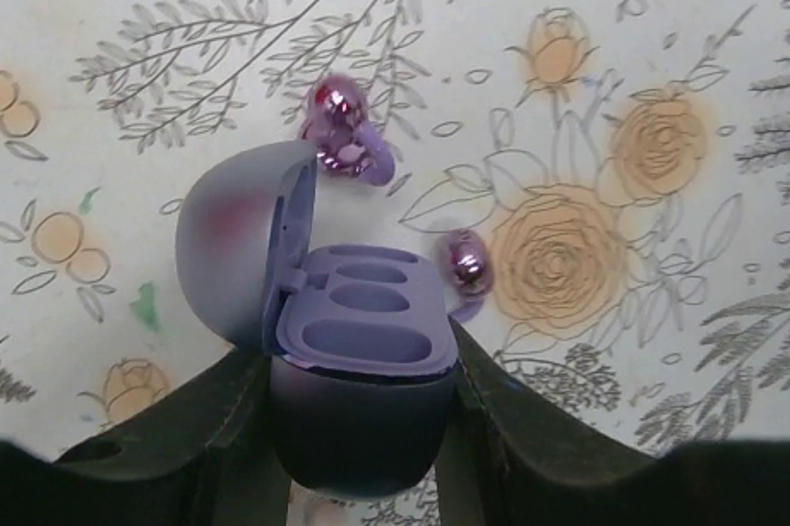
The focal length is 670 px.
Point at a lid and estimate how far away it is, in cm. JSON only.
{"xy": [244, 218], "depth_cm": 10.0}
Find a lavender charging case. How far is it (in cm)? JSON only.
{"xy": [347, 317], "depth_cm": 10.1}
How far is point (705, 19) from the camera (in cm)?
17.8
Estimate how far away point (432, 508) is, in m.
0.19
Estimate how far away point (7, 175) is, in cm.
16.0
